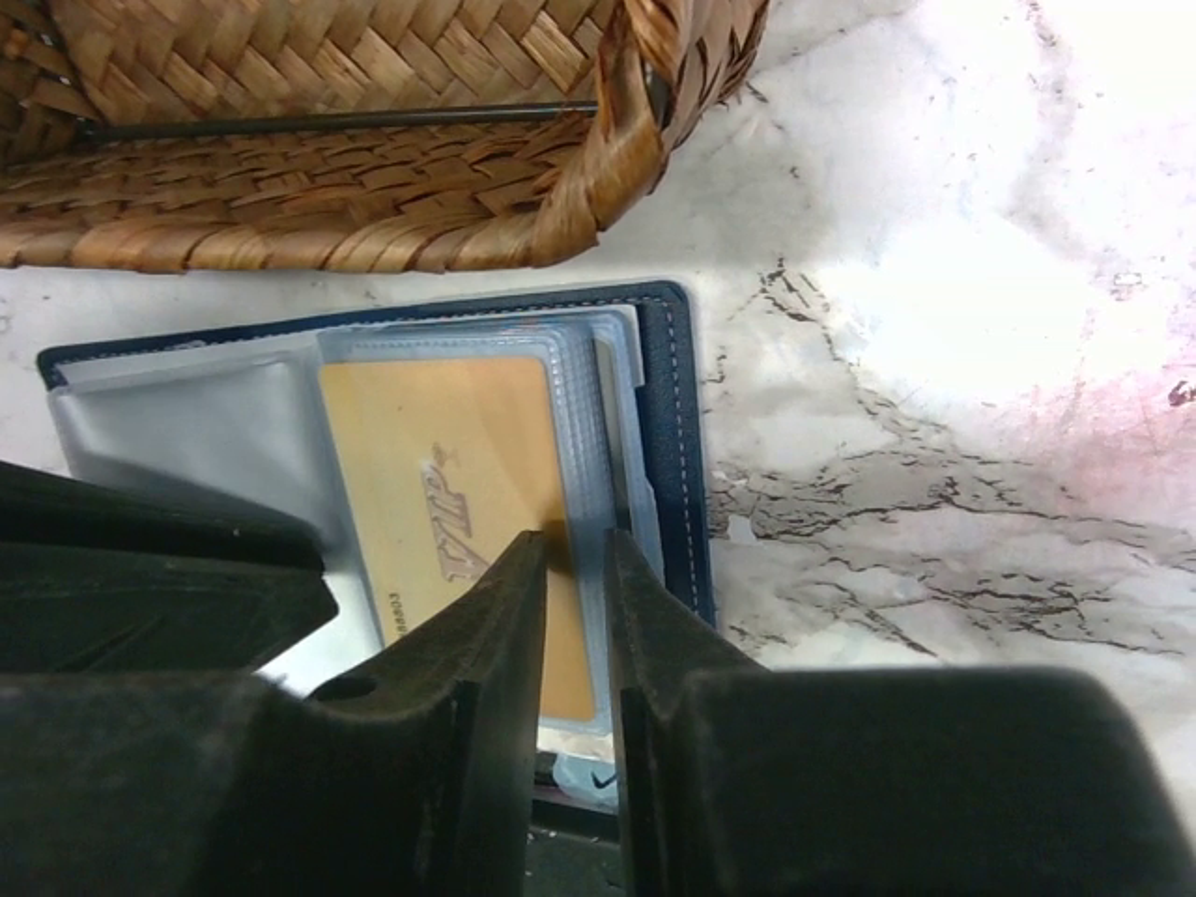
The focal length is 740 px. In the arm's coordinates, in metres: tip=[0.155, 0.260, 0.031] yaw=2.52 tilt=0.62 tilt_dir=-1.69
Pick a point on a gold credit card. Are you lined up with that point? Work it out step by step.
Gold credit card: pixel (445, 440)
Spot straight below the gripper: (577, 544)
Gap right in the picture ≈ -0.029 m
Gap up in the picture ≈ 0.020 m
Picture right, in the arm's axes = (cos(yaw), sin(yaw)) = (cos(2.52), sin(2.52)) = (-0.813, 0.582)
Picture up, in the arm's axes = (-sin(yaw), cos(yaw)) = (-0.582, -0.813)
Move = gap right * picture right + gap up * picture up = -0.029 * (-0.813, 0.582) + 0.020 * (-0.582, -0.813) = (0.012, -0.033) m
New position = tip + move = (0.155, 0.260) + (0.012, -0.033) = (0.167, 0.227) m
Length of the move = sqrt(0.012^2 + (-0.033)^2) = 0.035 m
Lined up (within 0.02 m)? 0.035 >= 0.02, so no
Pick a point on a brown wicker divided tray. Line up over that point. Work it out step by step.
Brown wicker divided tray: pixel (339, 135)
Spot straight below the gripper: (577, 544)
Gap right in the picture ≈ -0.050 m
Gap up in the picture ≈ 0.080 m
Picture right, in the arm's axes = (cos(yaw), sin(yaw)) = (cos(2.52), sin(2.52)) = (-0.813, 0.582)
Picture up, in the arm's axes = (-sin(yaw), cos(yaw)) = (-0.582, -0.813)
Move = gap right * picture right + gap up * picture up = -0.050 * (-0.813, 0.582) + 0.080 * (-0.582, -0.813) = (-0.006, -0.094) m
New position = tip + move = (0.155, 0.260) + (-0.006, -0.094) = (0.149, 0.166) m
Length of the move = sqrt((-0.006)^2 + (-0.094)^2) = 0.094 m
Lined up before the move (within 0.02 m)? 0.094 >= 0.02, so no
